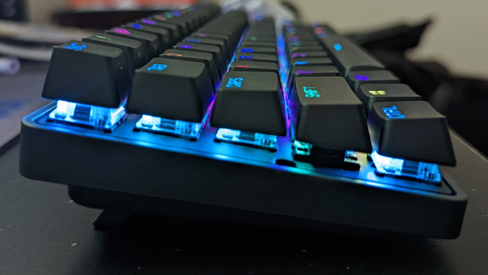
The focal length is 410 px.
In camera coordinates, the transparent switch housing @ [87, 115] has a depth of 9.2 cm.
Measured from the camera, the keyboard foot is 9.5 cm away.
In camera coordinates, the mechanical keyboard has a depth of 9.1 cm.
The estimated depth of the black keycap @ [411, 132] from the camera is 8.7 cm.
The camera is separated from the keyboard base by 8.8 cm.
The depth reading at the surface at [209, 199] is 8.9 cm.
